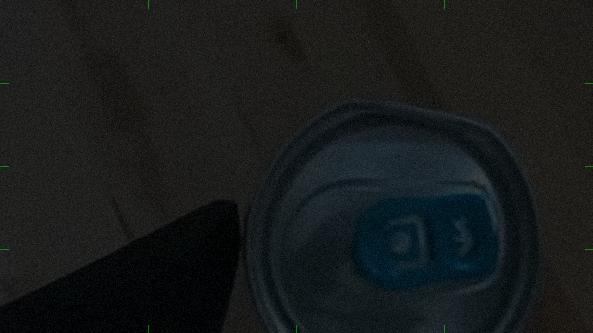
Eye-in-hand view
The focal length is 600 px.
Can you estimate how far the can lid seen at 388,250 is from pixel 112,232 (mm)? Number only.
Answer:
147
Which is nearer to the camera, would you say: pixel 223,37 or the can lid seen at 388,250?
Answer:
can lid seen at 388,250
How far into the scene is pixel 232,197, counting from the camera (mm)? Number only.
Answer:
236
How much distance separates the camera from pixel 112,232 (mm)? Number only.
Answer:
233
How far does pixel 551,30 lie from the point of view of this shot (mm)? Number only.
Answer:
251
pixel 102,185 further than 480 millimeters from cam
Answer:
nope
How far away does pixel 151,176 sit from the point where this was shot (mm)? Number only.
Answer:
236
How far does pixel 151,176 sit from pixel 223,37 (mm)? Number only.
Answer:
61
